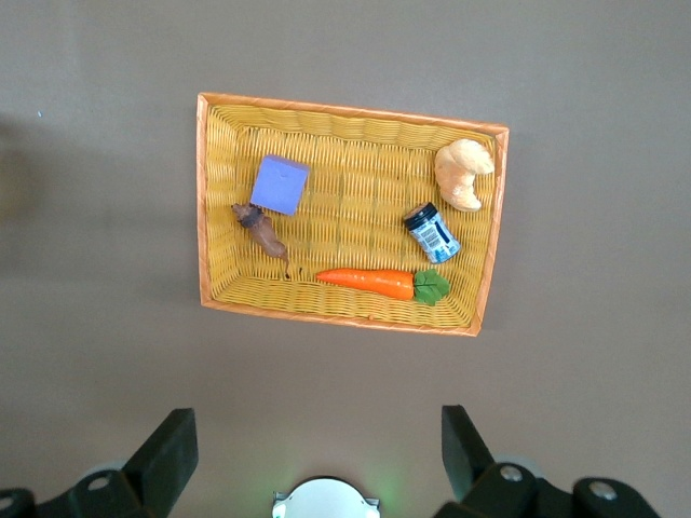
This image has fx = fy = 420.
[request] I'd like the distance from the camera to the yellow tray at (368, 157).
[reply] about 58.7 cm
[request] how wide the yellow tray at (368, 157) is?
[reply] about 39.5 cm
